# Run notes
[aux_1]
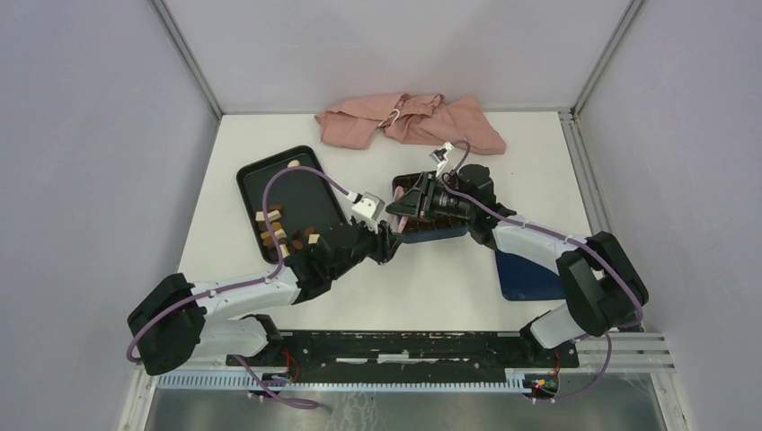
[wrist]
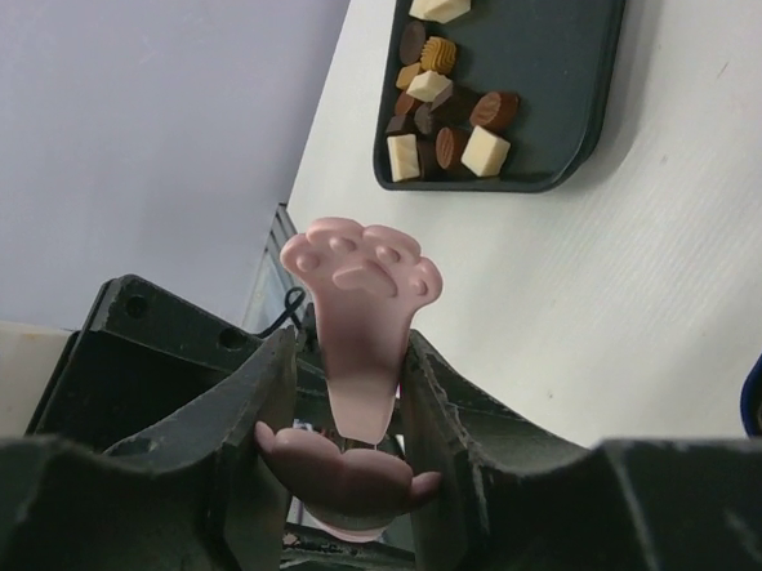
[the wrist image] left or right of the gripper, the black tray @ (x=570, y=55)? For the black tray @ (x=570, y=55), it's right.
